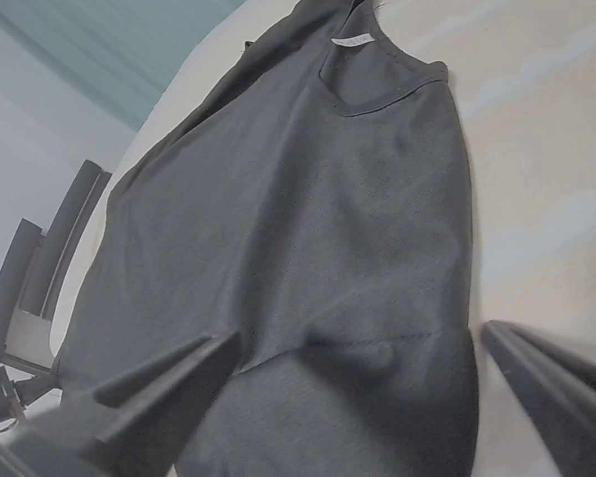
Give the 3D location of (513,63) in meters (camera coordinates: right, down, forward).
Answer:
(0.105, -0.084, 0.099)

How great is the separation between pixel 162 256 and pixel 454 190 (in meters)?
0.263

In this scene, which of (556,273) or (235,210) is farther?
(235,210)

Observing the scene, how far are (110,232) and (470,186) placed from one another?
22.85 inches

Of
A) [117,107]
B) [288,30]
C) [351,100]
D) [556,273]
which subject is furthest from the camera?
[117,107]

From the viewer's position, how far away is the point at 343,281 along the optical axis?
124mm

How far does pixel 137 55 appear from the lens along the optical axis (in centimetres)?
165.5

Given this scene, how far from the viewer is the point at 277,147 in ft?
0.690

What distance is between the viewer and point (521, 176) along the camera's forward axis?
0.282ft

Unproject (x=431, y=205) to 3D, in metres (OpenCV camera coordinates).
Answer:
(0.053, -0.012, 0.107)

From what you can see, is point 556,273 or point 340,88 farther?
point 340,88

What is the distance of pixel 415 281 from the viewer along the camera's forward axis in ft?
0.330

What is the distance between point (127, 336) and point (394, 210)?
282mm

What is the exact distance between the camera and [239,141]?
0.266 metres

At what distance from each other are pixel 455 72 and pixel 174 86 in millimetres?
1088

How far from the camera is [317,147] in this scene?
173 millimetres

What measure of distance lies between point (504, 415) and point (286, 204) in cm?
14.4

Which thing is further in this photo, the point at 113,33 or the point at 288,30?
the point at 113,33

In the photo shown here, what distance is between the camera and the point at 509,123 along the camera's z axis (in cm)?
9.4

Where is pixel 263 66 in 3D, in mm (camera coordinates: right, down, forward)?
(-46, -195, 299)

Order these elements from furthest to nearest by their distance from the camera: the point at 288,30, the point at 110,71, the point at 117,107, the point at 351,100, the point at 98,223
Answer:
the point at 117,107
the point at 110,71
the point at 98,223
the point at 288,30
the point at 351,100

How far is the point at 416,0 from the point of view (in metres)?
0.174

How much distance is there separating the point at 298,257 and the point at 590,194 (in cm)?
12.9
